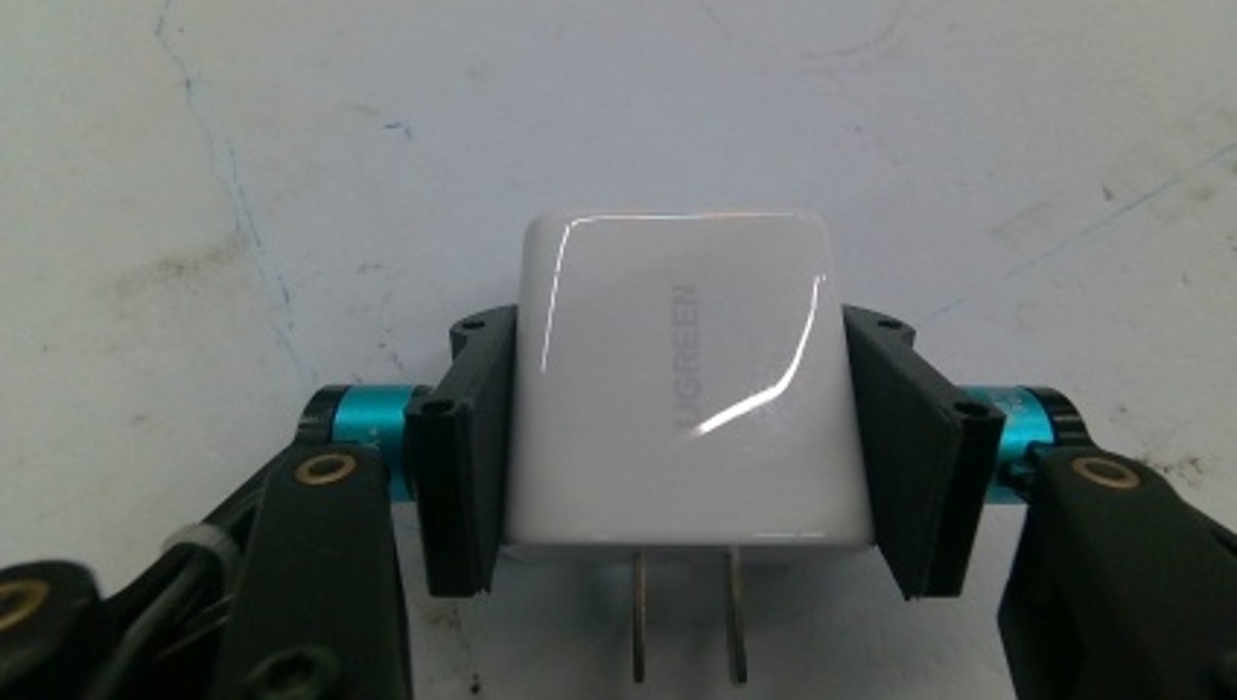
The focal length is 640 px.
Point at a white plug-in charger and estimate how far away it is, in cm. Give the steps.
Location: (684, 430)
Opposite edges: (517, 384), (850, 384)
Span in the image = 850 - 517 = 333 px
Physical span ~ 4.1 cm
Depth = focal length * physical span / span in the image = 640 * 4.1 / 333 = 7.9 cm
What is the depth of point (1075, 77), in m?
0.140
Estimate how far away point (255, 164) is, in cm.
13.5
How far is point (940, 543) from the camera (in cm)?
6.6
